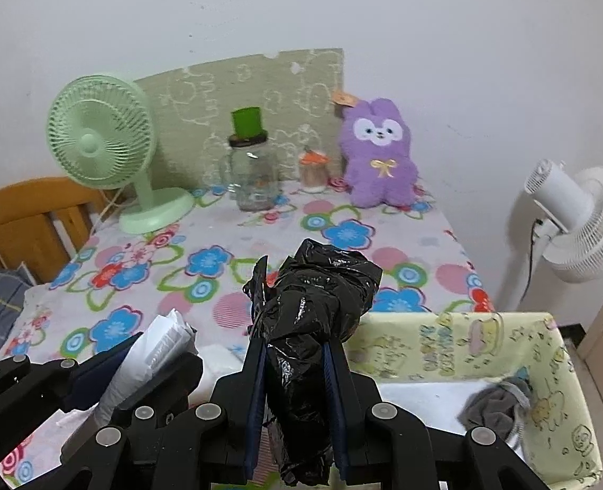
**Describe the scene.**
A table with a colourful floral cloth stands against a pale wall, holding a fan, a glass jar, a small container and a plush toy. In front, black gripper jaws are around a crumpled black plastic bag, and another gripper holds something white. A patterned fabric bin with a grey cloth inside sits at the right, near a white fan.

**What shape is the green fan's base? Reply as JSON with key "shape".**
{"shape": "round"}

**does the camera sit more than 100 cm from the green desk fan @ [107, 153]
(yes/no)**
no

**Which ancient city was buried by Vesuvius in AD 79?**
Pompeii

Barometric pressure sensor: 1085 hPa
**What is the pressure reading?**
The pressure sensor reads 1085 hPa.

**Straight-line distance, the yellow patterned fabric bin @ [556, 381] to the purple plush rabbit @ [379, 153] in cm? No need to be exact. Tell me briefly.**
approx 46 cm

